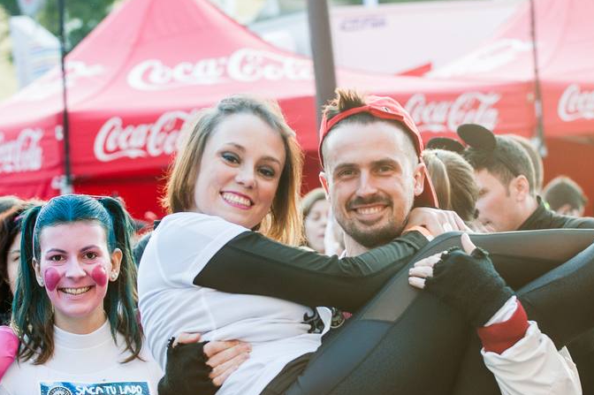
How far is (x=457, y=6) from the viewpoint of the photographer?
60.8 feet

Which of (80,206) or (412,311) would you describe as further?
(80,206)

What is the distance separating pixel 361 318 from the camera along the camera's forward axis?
9.57 feet

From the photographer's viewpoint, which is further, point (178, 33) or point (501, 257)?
point (178, 33)

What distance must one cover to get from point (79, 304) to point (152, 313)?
0.71 meters

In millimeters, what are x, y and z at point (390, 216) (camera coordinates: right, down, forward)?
(223, 44, 3219)

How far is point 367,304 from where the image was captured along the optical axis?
2.96 metres

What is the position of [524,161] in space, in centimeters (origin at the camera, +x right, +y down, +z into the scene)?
(83, -13, 488)

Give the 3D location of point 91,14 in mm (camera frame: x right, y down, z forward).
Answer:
(-5063, -4516, 33671)

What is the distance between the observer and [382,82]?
975 cm

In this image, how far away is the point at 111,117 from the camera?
9155 millimetres

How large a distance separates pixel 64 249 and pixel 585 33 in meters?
7.10

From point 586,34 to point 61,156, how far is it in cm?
404

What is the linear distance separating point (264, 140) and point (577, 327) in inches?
36.1

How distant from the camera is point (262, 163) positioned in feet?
11.1

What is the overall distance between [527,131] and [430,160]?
17.3ft

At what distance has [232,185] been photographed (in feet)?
11.0

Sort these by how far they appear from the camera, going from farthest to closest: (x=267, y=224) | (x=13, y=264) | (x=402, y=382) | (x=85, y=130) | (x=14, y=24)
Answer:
(x=14, y=24), (x=85, y=130), (x=13, y=264), (x=267, y=224), (x=402, y=382)

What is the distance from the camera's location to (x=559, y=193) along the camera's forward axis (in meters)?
8.04

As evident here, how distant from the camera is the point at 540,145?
904 centimetres

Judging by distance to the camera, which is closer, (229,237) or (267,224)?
(229,237)

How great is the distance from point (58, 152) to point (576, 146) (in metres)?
4.45

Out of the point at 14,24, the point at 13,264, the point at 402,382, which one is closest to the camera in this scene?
the point at 402,382
